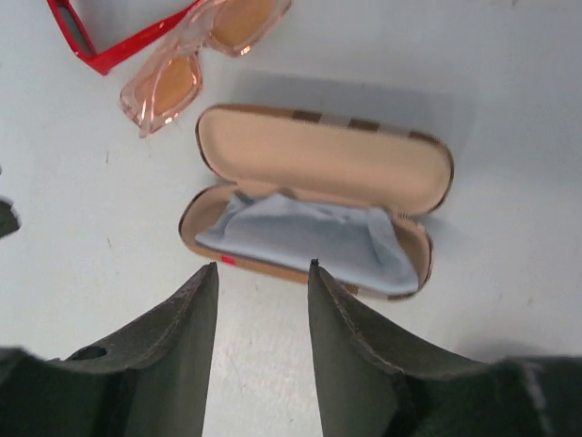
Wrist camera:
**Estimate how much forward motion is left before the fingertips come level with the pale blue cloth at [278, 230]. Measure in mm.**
83 millimeters

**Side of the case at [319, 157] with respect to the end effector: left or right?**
Right

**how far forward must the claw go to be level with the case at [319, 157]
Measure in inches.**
4.3 inches

